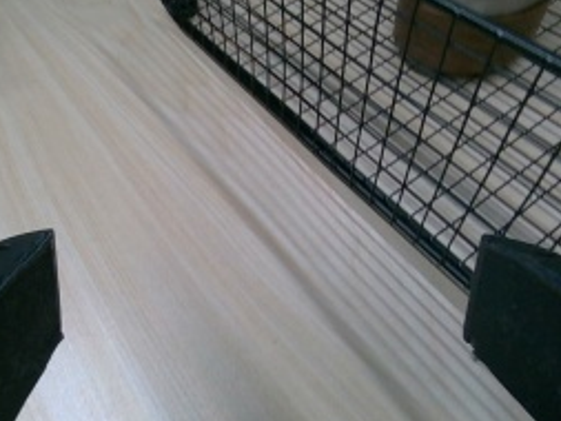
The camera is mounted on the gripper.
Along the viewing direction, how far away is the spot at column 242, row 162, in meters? ~0.245m.
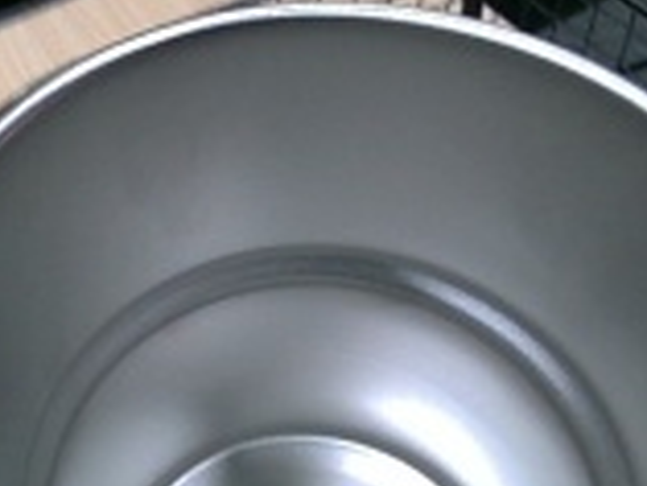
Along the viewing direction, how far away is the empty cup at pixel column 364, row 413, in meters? ~0.113m.
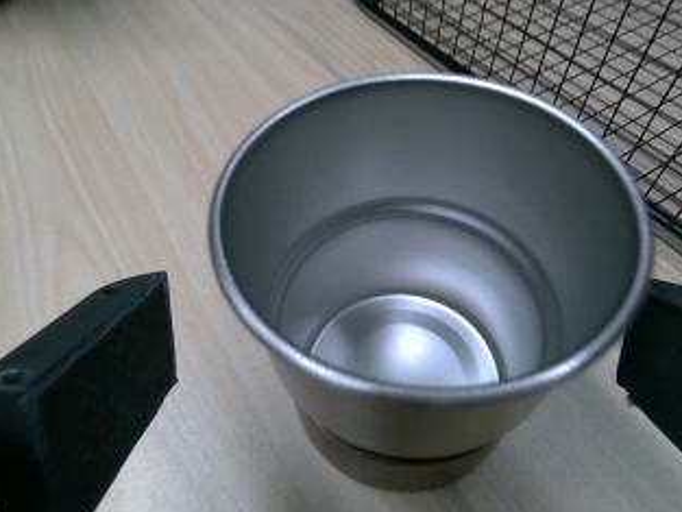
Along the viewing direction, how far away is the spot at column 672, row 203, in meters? ~0.190m.
